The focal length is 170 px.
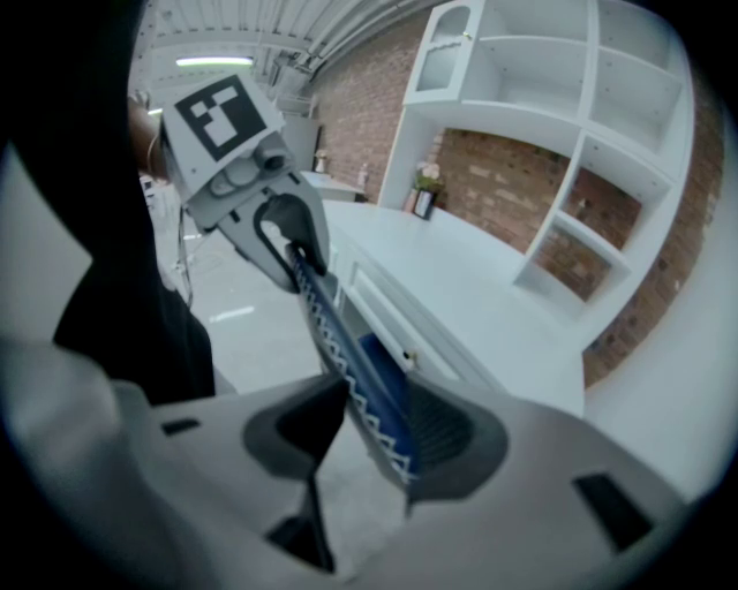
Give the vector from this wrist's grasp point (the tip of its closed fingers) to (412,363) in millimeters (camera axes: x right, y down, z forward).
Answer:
(76, 92, 213)

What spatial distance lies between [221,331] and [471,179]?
5.317 feet

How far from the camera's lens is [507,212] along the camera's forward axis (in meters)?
0.623

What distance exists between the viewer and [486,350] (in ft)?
0.733

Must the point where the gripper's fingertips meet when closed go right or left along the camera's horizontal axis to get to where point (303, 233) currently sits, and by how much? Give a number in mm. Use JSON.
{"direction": "left", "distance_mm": 74}

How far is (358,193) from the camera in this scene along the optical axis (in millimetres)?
1349

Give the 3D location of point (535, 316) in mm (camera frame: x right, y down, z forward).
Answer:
(408, 68, 348)

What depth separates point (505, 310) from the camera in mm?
328

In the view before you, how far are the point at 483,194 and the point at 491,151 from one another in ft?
0.711

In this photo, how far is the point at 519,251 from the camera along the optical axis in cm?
62.4

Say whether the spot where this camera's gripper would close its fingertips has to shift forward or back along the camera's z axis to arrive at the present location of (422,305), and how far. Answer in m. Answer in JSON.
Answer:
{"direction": "forward", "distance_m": 0.173}

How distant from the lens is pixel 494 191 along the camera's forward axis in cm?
64.5

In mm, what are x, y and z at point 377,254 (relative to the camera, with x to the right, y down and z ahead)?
(1, -83, 391)

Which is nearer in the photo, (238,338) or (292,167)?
(292,167)

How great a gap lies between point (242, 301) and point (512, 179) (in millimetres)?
1704

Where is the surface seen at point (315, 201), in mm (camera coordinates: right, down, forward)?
(-64, -92, 160)

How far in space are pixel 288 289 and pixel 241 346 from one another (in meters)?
0.994

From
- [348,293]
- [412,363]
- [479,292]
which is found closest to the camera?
[412,363]

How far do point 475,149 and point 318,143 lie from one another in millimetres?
2372

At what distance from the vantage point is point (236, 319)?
0.913 m

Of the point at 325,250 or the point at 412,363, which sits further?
the point at 412,363

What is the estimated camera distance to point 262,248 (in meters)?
0.132

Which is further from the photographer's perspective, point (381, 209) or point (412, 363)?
point (381, 209)

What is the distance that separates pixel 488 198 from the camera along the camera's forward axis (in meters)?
0.675

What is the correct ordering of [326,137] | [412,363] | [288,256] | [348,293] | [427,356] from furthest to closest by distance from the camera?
[326,137], [348,293], [412,363], [427,356], [288,256]

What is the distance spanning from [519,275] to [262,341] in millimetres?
1223

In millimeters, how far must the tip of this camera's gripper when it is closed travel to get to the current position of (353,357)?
12
